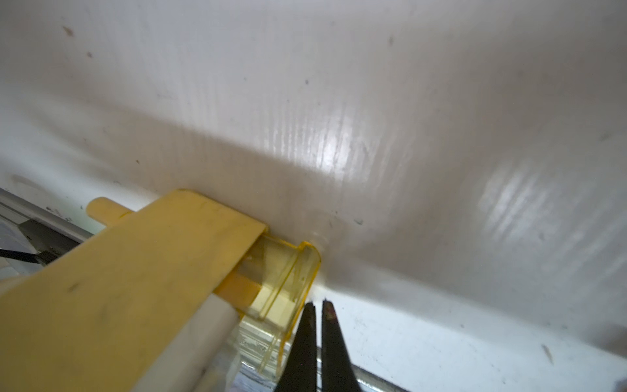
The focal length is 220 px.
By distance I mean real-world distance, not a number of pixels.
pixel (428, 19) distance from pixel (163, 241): 10.6 centimetres
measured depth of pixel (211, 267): 8.2 centimetres
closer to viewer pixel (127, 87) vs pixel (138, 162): pixel (127, 87)
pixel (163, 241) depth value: 8.6 centimetres
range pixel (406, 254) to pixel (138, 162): 12.4 centimetres
